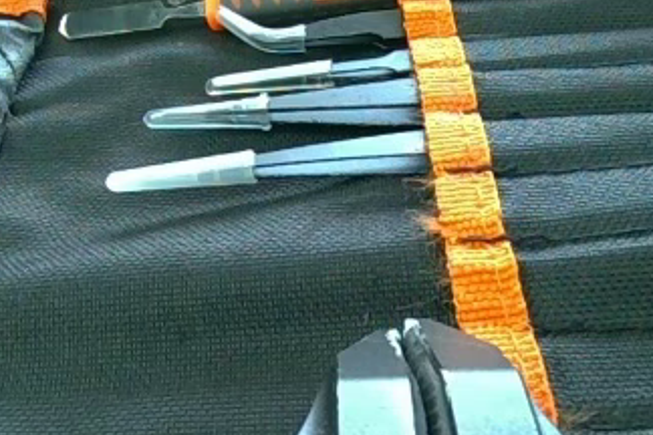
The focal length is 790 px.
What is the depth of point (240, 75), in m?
0.162
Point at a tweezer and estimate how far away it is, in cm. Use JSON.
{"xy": [383, 152], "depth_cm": 13.9}
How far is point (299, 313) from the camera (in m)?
0.120
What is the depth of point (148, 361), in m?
0.119
